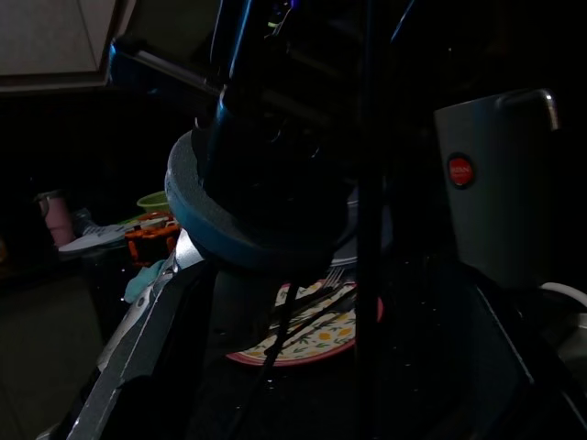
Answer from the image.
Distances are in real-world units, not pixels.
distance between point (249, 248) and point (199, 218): 1.9 cm
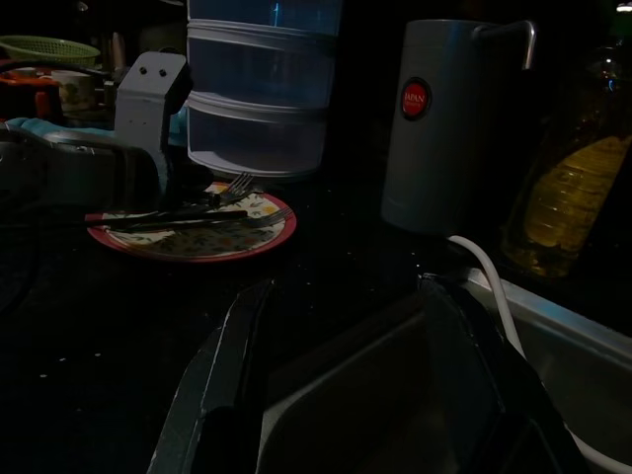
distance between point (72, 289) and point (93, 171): 11.1 cm
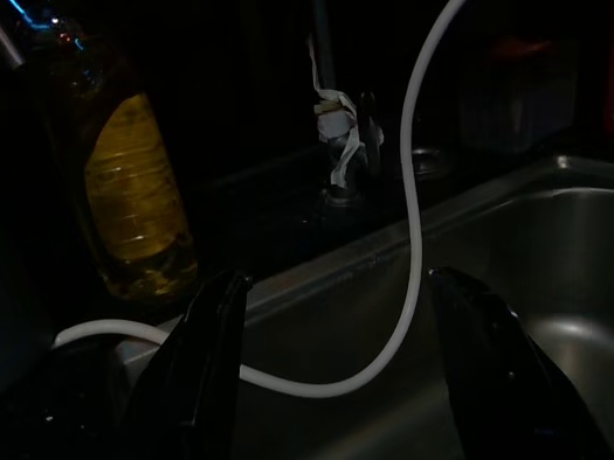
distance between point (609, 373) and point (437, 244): 22.6 cm
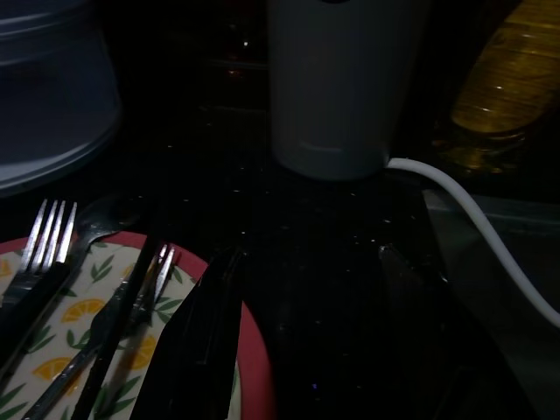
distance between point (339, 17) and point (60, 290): 22.2 cm
